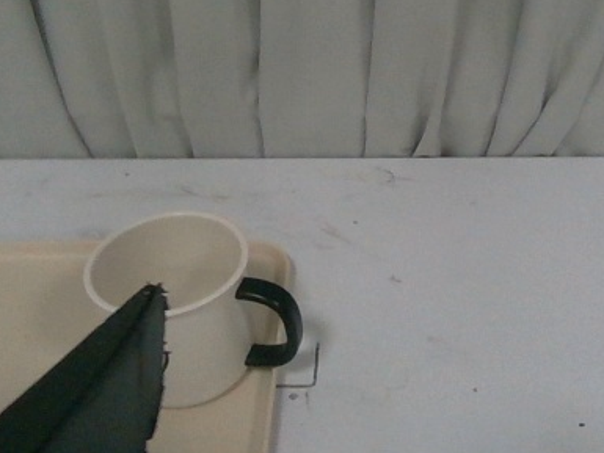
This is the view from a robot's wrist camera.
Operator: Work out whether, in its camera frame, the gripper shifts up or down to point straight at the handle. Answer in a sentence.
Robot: Go down.
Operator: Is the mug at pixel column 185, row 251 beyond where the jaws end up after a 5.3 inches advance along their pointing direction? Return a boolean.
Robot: true
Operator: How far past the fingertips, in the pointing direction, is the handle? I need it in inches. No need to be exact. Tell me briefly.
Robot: Looks like 8 inches.
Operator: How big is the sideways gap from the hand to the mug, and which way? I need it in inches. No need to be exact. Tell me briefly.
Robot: From here, 4 inches left.
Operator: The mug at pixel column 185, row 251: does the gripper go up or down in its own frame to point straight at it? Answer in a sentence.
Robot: Shift down.
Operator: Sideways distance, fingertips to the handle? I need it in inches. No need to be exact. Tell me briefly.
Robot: Around 2 inches left.
